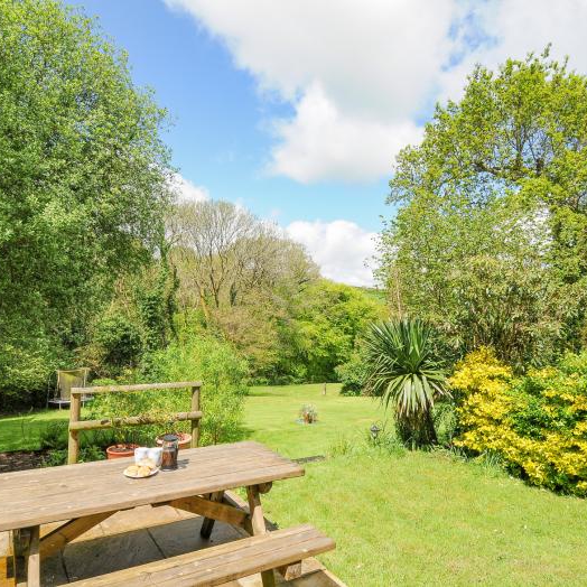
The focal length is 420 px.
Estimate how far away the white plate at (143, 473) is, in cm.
301.5
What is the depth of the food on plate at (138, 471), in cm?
301.8
